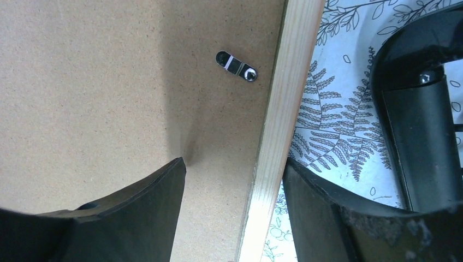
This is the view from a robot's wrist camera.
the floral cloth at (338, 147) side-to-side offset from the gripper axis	6.3 cm to the right.
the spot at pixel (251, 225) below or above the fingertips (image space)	Below.
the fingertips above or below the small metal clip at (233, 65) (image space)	Below.
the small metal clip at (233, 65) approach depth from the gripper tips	2.7 cm.
